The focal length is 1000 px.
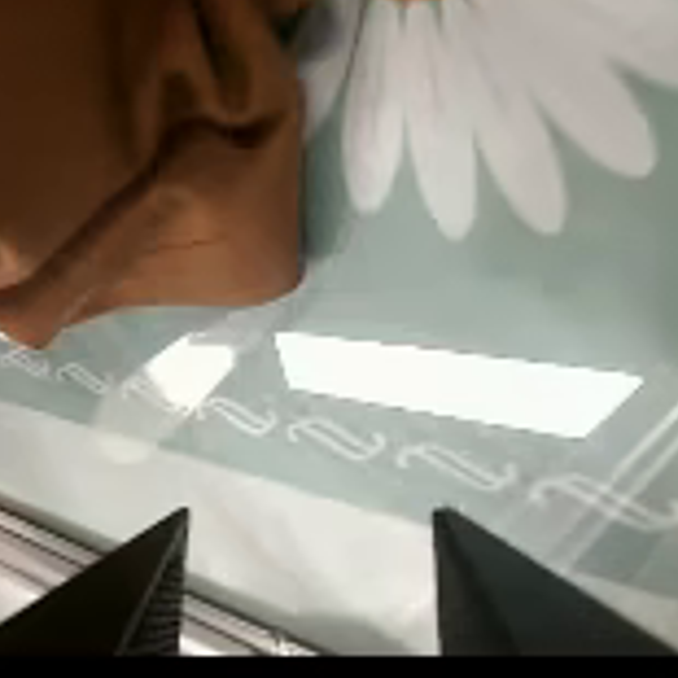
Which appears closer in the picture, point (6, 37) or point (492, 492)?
point (6, 37)

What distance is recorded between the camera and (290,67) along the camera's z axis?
18.8 centimetres

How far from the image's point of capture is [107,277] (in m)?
0.21

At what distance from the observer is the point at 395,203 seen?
7.90 inches

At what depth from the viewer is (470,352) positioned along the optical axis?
8.24 inches

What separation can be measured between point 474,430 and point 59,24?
0.12 m

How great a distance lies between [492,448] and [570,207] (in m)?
0.07

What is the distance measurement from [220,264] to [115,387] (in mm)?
132

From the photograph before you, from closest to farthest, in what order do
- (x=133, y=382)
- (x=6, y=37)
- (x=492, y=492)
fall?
(x=6, y=37) → (x=492, y=492) → (x=133, y=382)

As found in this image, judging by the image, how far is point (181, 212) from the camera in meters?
0.20

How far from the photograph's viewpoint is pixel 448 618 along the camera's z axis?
0.18 metres

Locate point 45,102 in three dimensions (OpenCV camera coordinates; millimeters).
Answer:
(-49, -40, 167)

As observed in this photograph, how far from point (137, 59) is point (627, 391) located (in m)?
0.11

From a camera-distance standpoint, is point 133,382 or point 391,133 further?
point 133,382

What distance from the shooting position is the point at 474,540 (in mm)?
177

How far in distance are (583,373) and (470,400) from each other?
0.105 ft

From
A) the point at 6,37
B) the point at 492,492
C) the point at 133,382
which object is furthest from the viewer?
the point at 133,382

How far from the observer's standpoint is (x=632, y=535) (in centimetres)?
20.8

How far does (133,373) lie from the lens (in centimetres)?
32.1

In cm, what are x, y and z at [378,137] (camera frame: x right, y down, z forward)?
(0.8, -3.9, 19.4)

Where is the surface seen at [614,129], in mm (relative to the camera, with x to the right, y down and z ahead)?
(43, -33, 160)

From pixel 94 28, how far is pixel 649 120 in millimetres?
92

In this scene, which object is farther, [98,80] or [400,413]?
[400,413]
